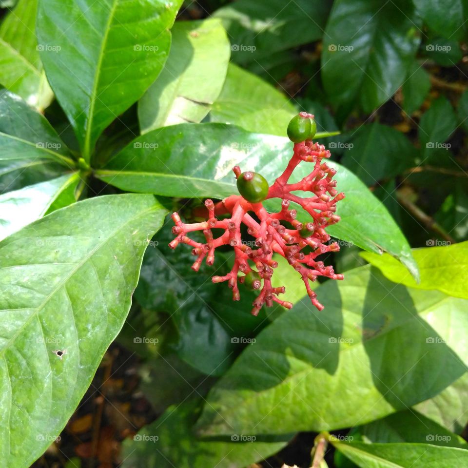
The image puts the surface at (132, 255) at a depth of 189mm.
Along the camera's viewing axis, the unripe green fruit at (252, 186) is 175mm out.
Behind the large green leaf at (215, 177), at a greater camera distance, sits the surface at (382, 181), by 97mm.
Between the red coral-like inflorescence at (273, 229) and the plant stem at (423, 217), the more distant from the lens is the plant stem.
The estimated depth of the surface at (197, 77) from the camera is 244mm.
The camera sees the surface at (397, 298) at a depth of 238mm.
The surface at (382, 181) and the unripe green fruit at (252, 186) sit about 144mm from each other.
